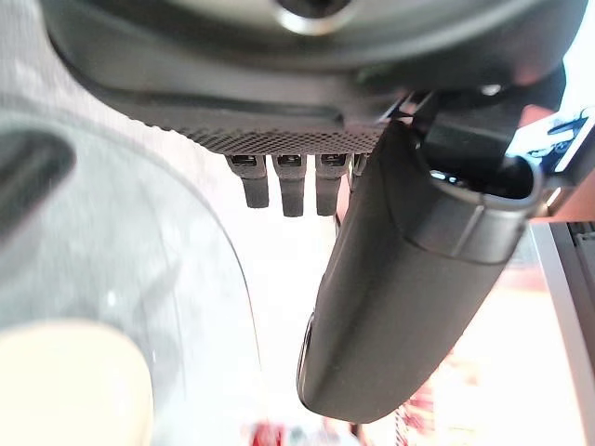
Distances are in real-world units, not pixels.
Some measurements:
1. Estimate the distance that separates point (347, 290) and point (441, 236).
About 0.026 m.
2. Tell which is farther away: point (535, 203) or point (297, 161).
Point (297, 161) is the more distant one.
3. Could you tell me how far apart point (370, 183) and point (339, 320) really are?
0.035 m or so.
